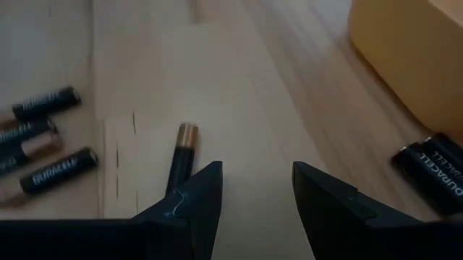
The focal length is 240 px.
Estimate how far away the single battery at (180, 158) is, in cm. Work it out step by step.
Physical size ≈ 1.0 cm
Edge pixels: (173, 157), (193, 161)
Size in the image = √((193 − 173)² + (161 − 157)²) = 20 px
Distance = focal length × physical size ÷ size in the image = 240 × 1.0 ÷ 20 = 12.0 cm
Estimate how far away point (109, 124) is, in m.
0.131
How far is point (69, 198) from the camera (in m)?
0.111
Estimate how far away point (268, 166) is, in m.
0.120
